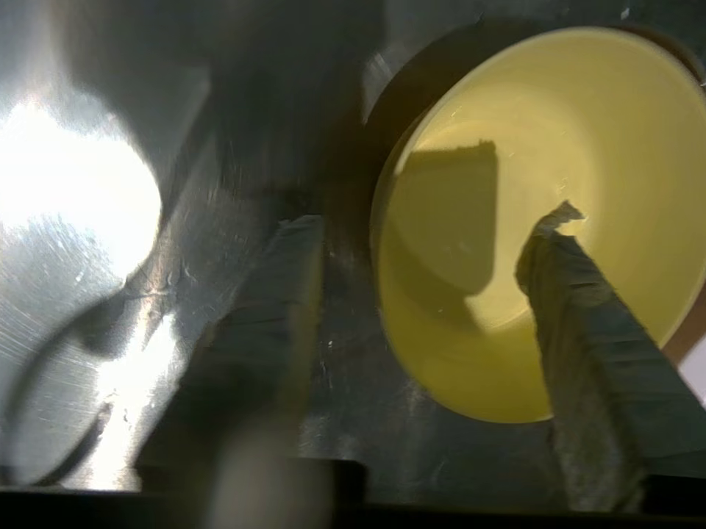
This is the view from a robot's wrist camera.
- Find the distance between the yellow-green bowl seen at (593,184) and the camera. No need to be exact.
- 0.20 meters
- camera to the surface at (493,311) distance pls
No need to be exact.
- 0.21 meters
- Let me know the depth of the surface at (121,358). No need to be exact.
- 0.18 meters
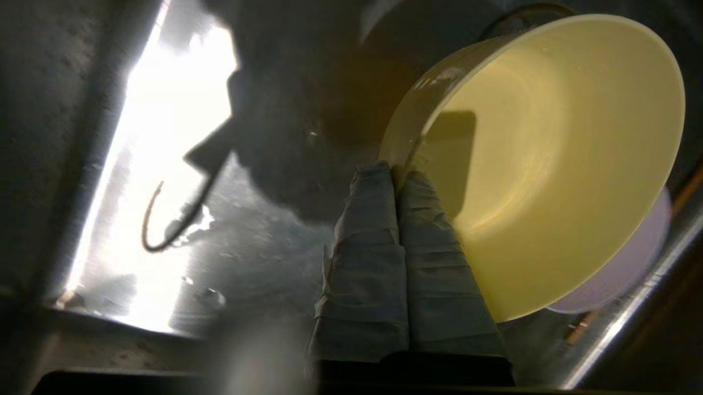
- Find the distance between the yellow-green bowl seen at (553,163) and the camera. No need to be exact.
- 0.18 meters
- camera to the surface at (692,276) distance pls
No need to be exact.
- 0.34 meters
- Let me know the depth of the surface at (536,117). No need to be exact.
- 0.18 meters
